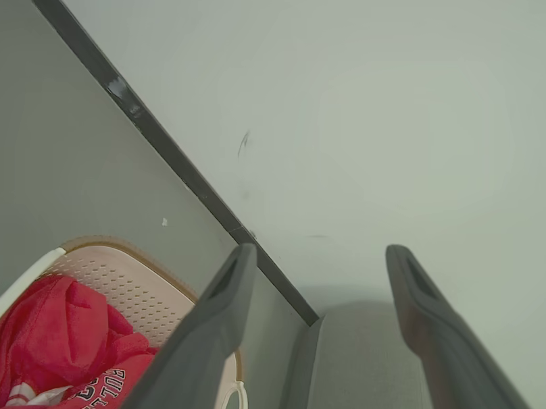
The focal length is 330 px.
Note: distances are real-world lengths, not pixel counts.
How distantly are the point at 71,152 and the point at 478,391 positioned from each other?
633 millimetres

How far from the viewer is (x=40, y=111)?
0.553 m

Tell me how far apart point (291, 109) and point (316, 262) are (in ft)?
1.180

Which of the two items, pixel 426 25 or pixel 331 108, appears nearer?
pixel 426 25

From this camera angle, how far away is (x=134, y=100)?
0.665 meters

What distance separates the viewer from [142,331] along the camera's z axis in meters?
0.498

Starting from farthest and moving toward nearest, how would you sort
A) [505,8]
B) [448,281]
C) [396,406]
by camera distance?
[448,281], [396,406], [505,8]

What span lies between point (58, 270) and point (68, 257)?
0.155 feet

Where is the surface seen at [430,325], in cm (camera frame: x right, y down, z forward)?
(3.5, 2.8, 7.1)

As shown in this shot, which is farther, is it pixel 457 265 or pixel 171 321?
pixel 457 265

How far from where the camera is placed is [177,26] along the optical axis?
0.571 m

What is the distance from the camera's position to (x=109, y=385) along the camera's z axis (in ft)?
1.235

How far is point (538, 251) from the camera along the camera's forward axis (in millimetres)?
596

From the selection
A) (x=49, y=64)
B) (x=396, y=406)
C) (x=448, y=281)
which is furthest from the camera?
(x=448, y=281)

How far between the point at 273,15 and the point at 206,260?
18.47 inches

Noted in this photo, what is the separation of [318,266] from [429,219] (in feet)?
0.924

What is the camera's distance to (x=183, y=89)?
2.066 feet

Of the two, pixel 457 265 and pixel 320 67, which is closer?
pixel 320 67

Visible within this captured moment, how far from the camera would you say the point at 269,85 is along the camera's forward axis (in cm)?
58.1

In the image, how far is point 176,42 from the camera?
23.05 inches

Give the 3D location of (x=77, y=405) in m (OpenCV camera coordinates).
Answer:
(-0.190, 0.197, 0.347)

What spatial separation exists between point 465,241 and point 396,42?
1.348 ft

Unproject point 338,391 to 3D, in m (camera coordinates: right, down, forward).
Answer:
(0.118, 0.346, 0.595)
